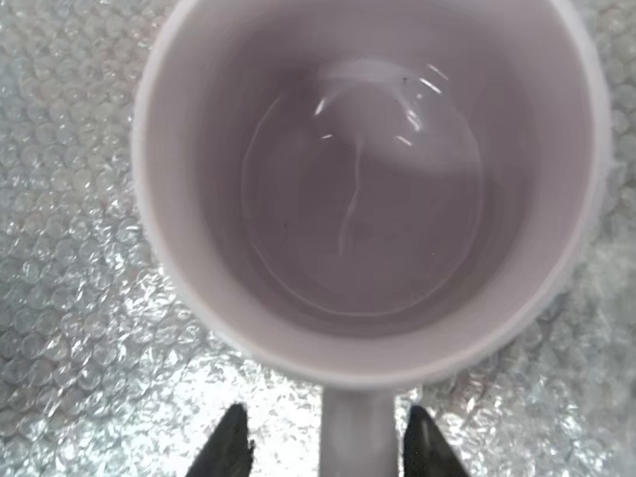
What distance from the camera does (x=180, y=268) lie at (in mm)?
78

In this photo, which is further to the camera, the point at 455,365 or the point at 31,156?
the point at 31,156

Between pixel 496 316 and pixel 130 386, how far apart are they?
150mm

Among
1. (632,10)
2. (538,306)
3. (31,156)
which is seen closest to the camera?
(538,306)

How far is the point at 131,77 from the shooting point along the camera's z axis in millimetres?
171

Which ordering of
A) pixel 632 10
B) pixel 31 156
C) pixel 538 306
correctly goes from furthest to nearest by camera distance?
pixel 31 156
pixel 632 10
pixel 538 306

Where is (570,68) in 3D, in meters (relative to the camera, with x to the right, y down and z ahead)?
(0.049, -0.031, 0.073)

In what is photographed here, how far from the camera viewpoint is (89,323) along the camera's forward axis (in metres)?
0.171

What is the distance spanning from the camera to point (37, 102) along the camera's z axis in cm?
17.6

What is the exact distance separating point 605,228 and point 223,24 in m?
0.152

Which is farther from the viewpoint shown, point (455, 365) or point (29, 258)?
point (29, 258)

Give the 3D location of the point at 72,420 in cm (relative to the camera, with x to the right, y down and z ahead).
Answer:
(-10.1, 6.8, 17.1)

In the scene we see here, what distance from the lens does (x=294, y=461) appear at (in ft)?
0.527

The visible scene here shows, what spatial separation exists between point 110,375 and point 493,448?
0.500 feet

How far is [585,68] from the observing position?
0.228 ft

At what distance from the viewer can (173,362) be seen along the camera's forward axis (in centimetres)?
16.7

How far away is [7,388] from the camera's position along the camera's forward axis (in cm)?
17.4

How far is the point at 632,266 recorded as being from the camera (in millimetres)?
149

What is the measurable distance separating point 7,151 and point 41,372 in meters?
0.092

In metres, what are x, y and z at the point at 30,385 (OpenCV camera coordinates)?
(-0.120, 0.056, 0.173)

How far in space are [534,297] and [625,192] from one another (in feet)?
0.378

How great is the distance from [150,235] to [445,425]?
0.425ft

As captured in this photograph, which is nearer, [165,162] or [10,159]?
[165,162]
